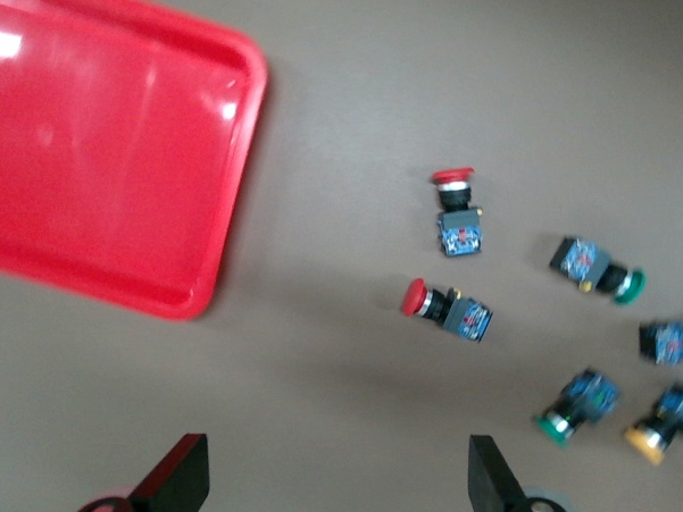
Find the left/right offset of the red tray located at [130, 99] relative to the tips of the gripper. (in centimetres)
21.0 centimetres to the left.
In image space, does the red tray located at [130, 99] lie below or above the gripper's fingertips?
Above.
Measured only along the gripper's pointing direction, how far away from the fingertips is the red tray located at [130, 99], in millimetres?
260 millimetres.
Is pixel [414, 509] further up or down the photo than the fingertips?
Down.
